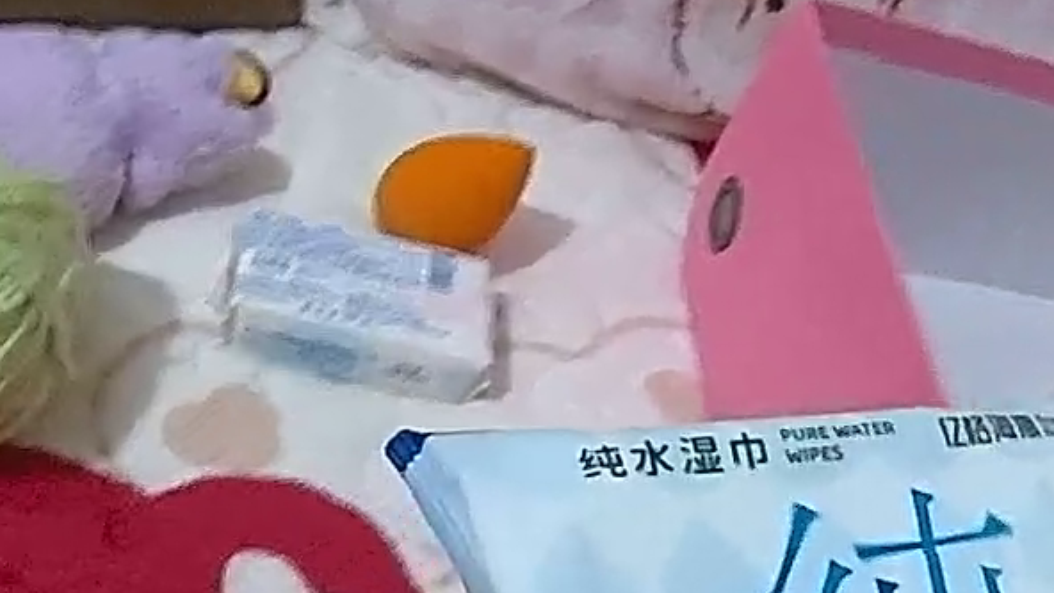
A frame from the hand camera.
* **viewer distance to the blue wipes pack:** 0.159 metres
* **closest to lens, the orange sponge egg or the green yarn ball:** the green yarn ball
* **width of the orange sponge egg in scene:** 0.044 metres
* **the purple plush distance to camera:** 0.384 metres
